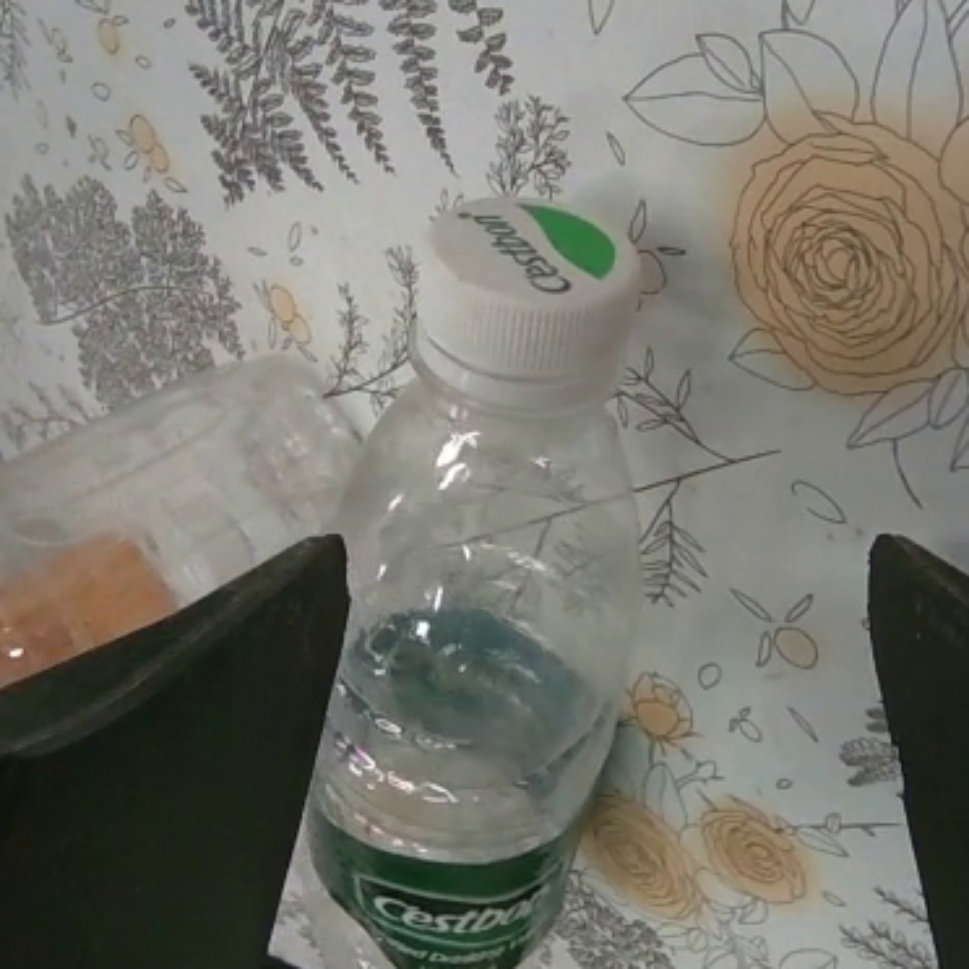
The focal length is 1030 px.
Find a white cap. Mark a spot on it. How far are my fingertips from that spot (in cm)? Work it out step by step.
Where the fingertips would meet: pixel (606, 562), depth ≈ 14.9 cm
White cap: pixel (530, 287), depth ≈ 14.4 cm
Forward = object depth - fingertip depth = 14.4 - 14.9 = -0.5 cm
Right of the fingertips ≈ -1.1 cm
Down from the fingertips ≈ -3.9 cm
Total distance = √(forward² + right² + down²) = √((-0.5)² + (-1.1)² + (-3.9)²) = 4.1 cm
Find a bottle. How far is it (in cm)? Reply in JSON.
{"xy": [491, 511], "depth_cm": 17.2}
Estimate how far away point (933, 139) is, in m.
0.14
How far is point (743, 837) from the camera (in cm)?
22.8
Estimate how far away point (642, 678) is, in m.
0.23
